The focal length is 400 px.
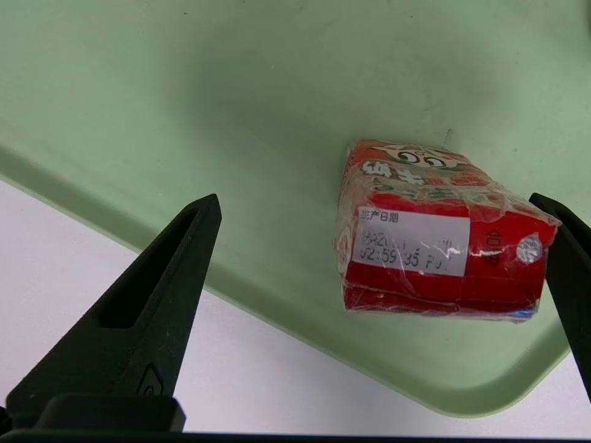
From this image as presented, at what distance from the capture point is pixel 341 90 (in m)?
0.16

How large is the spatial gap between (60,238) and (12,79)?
72 millimetres

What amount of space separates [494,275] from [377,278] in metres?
0.03

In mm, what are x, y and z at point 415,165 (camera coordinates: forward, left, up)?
(115, -36, 16)

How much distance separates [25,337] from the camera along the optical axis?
224 millimetres

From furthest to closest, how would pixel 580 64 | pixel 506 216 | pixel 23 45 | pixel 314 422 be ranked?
pixel 314 422 > pixel 23 45 > pixel 580 64 > pixel 506 216

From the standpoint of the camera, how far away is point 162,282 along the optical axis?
8.6cm

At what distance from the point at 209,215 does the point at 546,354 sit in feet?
0.59

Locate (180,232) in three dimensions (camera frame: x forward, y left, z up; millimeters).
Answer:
(104, 29, -3)

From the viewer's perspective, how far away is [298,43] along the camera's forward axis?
159 millimetres

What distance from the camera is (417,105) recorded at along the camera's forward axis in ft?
0.53

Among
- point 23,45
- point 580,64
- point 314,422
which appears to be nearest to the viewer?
point 580,64

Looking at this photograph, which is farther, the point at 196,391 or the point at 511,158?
the point at 196,391

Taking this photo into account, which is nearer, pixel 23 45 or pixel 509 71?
pixel 509 71

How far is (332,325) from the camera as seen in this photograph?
0.20 metres

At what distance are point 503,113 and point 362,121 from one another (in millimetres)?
59

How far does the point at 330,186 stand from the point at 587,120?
11.1 cm

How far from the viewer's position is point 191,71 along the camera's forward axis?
167 millimetres

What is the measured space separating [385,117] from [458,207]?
0.285 ft

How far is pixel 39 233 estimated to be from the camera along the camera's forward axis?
0.20 metres

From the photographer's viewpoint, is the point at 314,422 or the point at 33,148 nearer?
the point at 33,148

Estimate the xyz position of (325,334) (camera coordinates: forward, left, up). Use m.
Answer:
(0.201, -0.016, -0.057)

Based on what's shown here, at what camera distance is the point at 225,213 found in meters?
0.19
